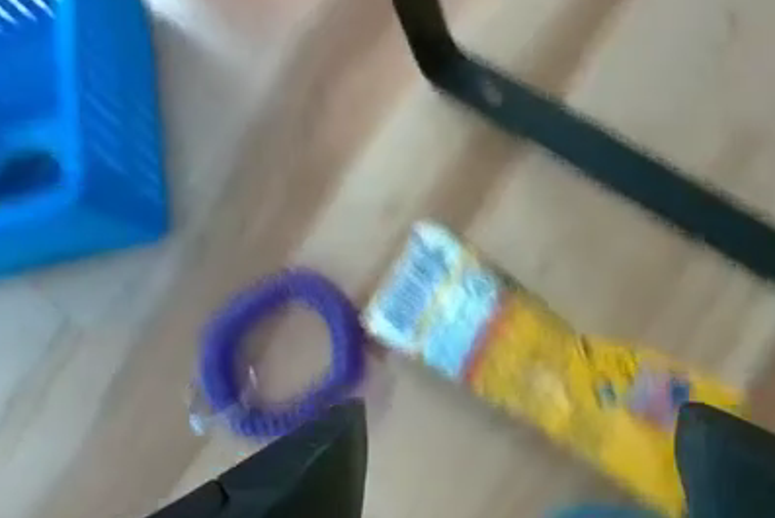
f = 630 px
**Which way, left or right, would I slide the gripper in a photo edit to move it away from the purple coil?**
right

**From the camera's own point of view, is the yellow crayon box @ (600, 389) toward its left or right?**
right

